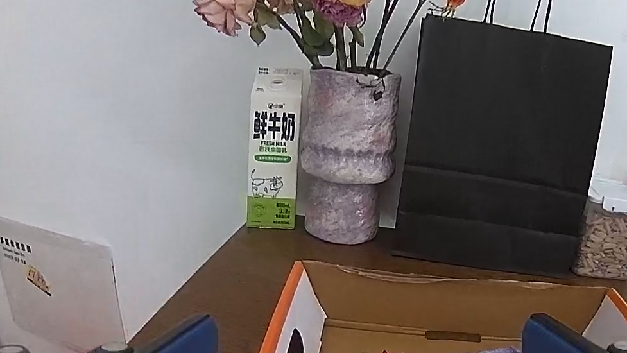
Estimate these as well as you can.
In the frame, the black paper bag @ 503,149 relative to the seed jar is on the left.
the depth move for the milk carton @ 275,149 to reach the open cardboard box @ 304,303, relative to the camera, is closer
If the milk carton @ 275,149 were picked up and set down at the seed jar, it would have traveled across the image to the right.
Toward the seed jar, the open cardboard box @ 304,303 must move in the image in this vertical direction: up.
